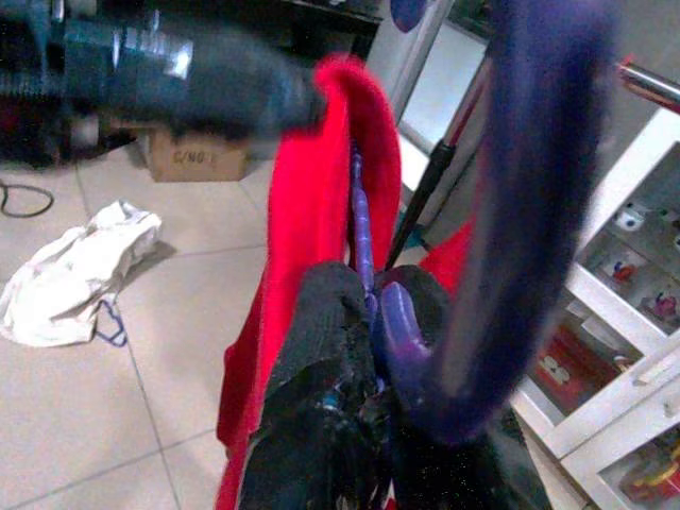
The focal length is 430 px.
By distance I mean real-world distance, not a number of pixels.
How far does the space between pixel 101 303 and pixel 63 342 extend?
0.434ft

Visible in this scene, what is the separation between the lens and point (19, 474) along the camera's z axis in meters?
0.746

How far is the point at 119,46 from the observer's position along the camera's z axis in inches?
3.95

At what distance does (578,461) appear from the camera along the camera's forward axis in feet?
3.330

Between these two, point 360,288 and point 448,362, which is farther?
point 360,288

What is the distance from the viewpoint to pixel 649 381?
0.862 metres

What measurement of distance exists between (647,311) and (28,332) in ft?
4.207

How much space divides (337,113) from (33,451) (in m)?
0.938

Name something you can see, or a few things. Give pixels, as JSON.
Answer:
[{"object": "purple hanger", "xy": [510, 214]}]

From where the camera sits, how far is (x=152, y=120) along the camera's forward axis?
0.111 metres

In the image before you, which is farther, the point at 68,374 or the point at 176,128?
the point at 68,374

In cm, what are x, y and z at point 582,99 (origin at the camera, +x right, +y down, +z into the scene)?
(2.6, -1.6, 4.6)

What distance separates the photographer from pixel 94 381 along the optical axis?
34.98 inches

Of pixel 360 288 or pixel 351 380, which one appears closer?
pixel 351 380

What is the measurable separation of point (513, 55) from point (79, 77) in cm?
9.8

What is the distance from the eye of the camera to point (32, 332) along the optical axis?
0.899 m

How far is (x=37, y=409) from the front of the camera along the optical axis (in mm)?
824

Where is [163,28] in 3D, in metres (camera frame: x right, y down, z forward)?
(-0.043, -0.054, 0.105)
